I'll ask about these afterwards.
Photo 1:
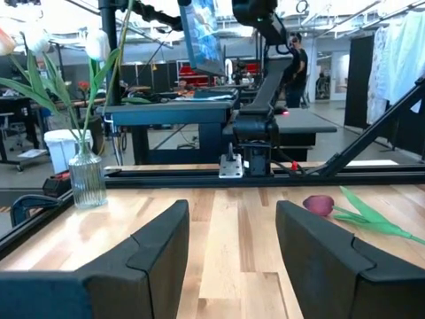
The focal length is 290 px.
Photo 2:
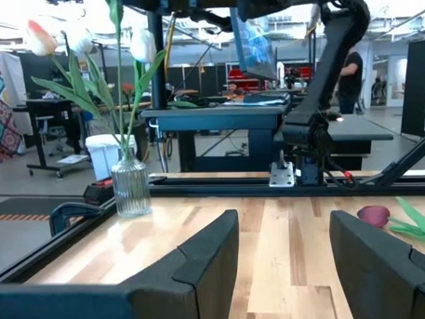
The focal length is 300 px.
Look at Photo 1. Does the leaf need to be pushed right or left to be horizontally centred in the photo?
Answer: left
